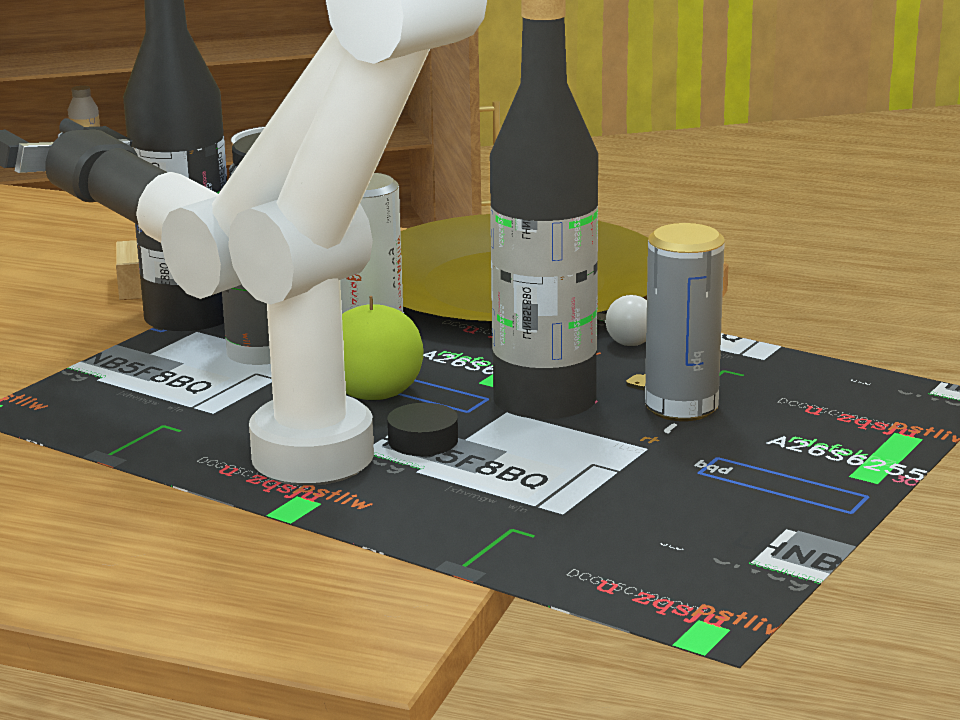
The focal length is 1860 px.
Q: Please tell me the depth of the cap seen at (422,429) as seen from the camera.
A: It's roughly 1.28 m from the lens.
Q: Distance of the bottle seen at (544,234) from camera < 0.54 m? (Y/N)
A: N.
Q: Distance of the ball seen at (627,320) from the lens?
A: It's about 1.44 m away.
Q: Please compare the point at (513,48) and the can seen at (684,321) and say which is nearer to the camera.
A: It looks like the can seen at (684,321) is nearer.
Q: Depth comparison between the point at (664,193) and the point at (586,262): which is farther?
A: The point at (664,193), by depth.
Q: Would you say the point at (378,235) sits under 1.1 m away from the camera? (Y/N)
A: N.
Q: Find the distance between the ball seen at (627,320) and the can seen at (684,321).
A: About 0.14 m.
